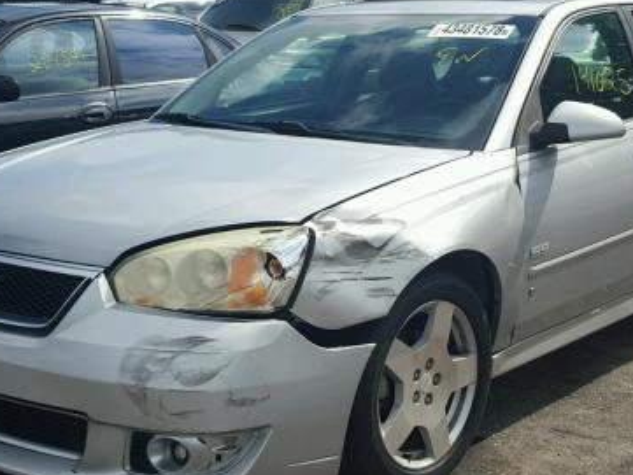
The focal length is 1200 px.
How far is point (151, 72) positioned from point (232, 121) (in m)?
2.76

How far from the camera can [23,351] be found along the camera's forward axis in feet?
10.8

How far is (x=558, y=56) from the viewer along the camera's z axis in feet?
15.0

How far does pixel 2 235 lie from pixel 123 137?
104cm

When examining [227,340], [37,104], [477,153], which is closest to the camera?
[227,340]

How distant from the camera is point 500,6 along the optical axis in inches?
192

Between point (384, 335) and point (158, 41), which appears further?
point (158, 41)

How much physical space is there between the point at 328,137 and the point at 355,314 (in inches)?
40.4

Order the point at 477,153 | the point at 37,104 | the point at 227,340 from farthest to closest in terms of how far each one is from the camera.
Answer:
the point at 37,104, the point at 477,153, the point at 227,340

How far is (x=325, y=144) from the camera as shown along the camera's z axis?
4.15 meters

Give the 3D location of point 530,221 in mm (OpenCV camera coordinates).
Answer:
(740, -54, 4153)

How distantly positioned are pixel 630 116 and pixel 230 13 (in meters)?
10.1

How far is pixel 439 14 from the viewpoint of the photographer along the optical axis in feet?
15.8

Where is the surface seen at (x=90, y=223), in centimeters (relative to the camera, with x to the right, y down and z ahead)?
(-66, -4, 348)

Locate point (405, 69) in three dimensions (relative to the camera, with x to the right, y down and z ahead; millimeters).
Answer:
(336, -633, 4525)

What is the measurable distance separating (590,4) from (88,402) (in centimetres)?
284

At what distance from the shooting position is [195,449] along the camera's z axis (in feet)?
10.7

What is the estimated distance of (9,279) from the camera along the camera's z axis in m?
3.45

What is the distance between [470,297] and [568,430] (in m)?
0.92

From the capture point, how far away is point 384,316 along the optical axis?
11.5 feet

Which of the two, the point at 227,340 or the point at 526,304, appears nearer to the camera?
the point at 227,340

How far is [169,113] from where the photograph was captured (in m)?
4.93

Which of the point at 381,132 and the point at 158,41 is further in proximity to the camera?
the point at 158,41
